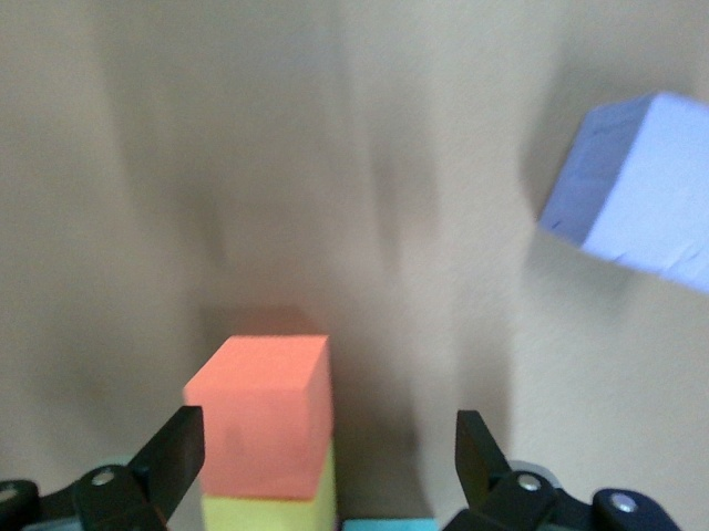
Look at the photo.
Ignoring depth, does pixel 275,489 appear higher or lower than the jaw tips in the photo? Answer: lower
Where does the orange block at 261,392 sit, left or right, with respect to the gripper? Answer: left
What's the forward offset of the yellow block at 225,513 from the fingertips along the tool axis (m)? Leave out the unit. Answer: 0.039
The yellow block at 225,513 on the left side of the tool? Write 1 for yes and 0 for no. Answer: 1
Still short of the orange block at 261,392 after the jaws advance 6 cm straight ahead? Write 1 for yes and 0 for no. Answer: 0
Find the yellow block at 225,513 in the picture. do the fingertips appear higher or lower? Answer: higher
